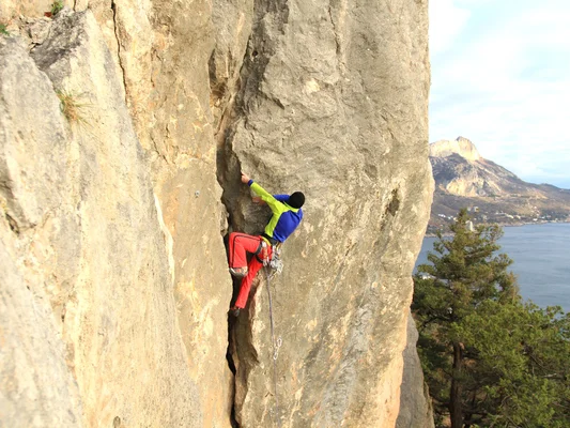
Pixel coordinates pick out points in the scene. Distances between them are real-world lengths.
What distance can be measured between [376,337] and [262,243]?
3.57 meters

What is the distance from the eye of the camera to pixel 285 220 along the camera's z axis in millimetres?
6024

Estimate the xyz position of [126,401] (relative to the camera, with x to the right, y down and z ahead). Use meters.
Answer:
(-1.18, 1.40, 3.46)

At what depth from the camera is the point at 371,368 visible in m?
8.49

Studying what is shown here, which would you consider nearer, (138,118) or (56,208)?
(56,208)

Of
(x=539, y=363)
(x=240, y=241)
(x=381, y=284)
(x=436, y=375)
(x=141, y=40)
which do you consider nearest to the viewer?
(x=141, y=40)

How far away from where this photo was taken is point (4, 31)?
9.93 feet

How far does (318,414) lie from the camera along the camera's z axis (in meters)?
7.63

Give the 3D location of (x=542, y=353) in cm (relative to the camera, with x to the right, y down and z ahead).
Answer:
(680, 368, 1238)

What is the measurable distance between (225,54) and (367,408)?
21.6ft

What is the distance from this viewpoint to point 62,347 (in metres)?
2.68

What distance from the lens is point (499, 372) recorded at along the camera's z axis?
12730mm

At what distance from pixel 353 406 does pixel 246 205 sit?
14.7 feet

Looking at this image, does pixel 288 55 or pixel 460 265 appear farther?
pixel 460 265

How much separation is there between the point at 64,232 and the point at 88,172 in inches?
20.1

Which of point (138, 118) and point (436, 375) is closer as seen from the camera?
point (138, 118)

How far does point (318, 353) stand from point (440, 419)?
12.0 metres

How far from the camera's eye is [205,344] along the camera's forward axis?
18.6 ft

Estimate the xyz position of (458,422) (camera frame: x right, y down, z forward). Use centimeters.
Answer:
(550, 661, 1486)

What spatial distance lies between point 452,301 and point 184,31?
1414cm

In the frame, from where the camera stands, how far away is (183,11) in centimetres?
476

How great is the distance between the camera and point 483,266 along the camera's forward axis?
16357 mm

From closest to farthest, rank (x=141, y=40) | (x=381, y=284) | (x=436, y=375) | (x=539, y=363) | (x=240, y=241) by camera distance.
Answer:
(x=141, y=40) < (x=240, y=241) < (x=381, y=284) < (x=539, y=363) < (x=436, y=375)
